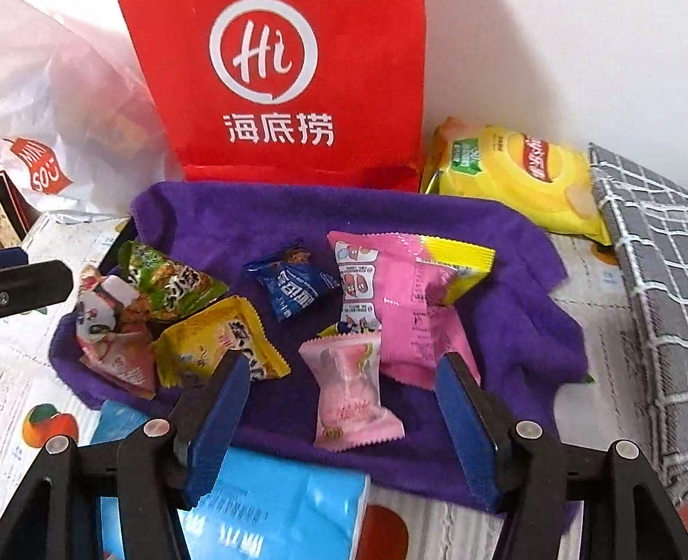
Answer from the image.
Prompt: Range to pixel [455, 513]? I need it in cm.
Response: It's about 17.2 centimeters away.

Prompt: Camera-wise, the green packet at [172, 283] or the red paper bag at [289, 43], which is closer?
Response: Pretty sure it's the red paper bag.

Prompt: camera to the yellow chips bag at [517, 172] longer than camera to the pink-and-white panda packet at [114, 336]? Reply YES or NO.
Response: YES

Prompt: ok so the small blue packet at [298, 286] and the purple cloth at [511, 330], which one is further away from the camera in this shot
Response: Probably the small blue packet.

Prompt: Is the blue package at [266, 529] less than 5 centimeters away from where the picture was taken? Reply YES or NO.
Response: NO

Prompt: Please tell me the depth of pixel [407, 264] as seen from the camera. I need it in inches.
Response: Roughly 7.9 inches.

